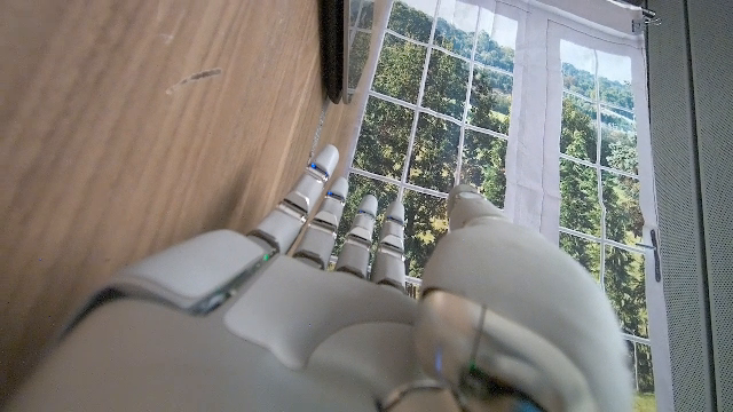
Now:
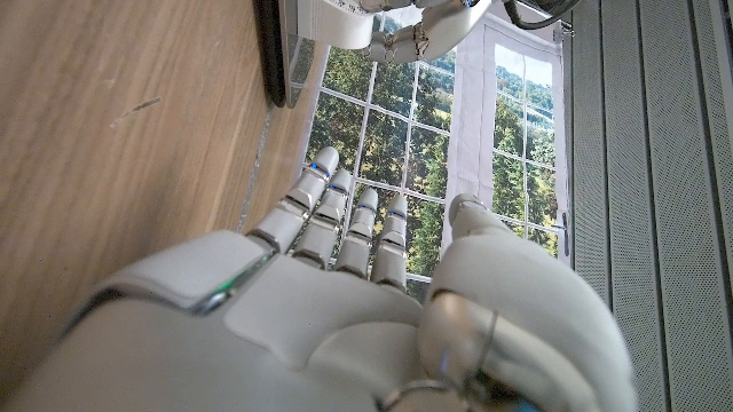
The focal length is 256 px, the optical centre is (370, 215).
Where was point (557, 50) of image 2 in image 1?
[637, 42]
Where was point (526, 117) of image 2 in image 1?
[599, 118]
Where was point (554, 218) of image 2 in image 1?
[640, 235]
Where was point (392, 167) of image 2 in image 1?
[443, 173]
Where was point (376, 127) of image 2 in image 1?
[426, 131]
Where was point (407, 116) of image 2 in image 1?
[459, 118]
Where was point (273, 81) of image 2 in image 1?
[330, 75]
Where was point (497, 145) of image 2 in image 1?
[565, 150]
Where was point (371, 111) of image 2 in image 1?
[422, 114]
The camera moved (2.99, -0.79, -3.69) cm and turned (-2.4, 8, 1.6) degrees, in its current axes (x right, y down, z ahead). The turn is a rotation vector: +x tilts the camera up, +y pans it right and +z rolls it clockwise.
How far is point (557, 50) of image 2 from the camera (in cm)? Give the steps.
Match in image 1: (637, 42)
Lens distortion: small, but non-square pixels can throw off triangulation
Depth by eye ≈ 95.1 cm
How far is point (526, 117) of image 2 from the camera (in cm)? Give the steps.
Match in image 1: (599, 118)
Lens distortion: small, but non-square pixels can throw off triangulation
Depth by eye ≈ 85.0 cm
